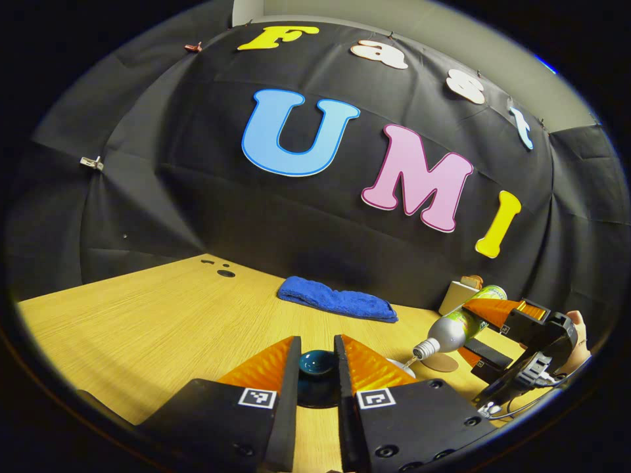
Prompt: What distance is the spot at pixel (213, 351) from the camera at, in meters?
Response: 0.23 meters

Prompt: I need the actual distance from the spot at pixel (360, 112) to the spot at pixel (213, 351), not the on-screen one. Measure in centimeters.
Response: 81 centimeters

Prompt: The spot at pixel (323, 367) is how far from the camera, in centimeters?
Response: 10 centimeters

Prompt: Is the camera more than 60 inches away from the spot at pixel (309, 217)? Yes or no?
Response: no

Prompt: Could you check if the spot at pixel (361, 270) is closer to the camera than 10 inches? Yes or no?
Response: no

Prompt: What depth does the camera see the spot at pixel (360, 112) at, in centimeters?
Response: 59 centimeters

